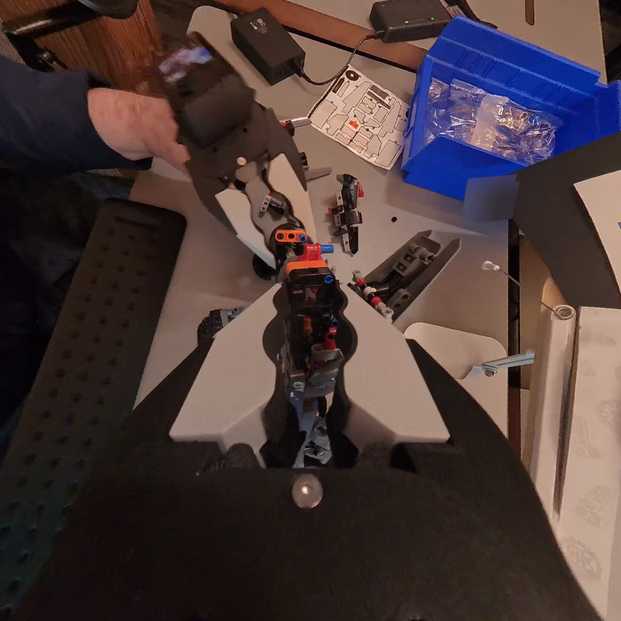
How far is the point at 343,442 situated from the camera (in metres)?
0.15

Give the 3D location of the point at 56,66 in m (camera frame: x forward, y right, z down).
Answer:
(0.329, -0.322, -0.309)

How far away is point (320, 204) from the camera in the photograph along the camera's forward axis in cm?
39.6

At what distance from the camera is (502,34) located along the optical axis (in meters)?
0.38

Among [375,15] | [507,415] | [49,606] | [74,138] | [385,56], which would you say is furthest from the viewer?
[385,56]

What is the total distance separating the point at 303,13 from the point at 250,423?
24.66 inches

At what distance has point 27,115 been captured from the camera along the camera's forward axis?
0.25 meters

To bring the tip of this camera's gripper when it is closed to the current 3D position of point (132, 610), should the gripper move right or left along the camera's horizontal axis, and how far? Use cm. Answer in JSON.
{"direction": "left", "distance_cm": 2.6}

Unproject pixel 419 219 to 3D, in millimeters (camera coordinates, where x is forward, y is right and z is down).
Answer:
(419, 176, -147)

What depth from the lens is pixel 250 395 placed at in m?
0.07

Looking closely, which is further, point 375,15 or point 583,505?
point 375,15

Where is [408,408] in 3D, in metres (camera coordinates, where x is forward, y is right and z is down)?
(0.069, 0.026, 0.026)

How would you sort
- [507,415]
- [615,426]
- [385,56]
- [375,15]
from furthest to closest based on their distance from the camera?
[385,56], [375,15], [507,415], [615,426]

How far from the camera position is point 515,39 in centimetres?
38.0

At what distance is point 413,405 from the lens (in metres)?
0.07

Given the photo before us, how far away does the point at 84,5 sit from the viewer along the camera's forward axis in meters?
0.33

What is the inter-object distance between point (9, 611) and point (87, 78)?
51.0 centimetres

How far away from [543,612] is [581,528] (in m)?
0.22

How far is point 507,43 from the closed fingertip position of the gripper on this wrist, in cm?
52.9

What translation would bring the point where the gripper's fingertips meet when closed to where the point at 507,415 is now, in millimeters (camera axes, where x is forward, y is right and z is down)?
(226, 286, 168)

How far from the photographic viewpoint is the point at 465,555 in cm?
4.2

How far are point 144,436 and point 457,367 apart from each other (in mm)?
406

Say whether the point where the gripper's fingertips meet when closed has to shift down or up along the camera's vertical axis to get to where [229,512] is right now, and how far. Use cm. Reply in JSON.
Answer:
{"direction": "down", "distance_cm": 5.1}

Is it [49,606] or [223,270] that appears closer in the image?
[49,606]

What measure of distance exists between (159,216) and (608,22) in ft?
11.56

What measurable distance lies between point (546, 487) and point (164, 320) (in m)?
0.40

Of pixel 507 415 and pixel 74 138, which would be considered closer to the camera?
pixel 74 138
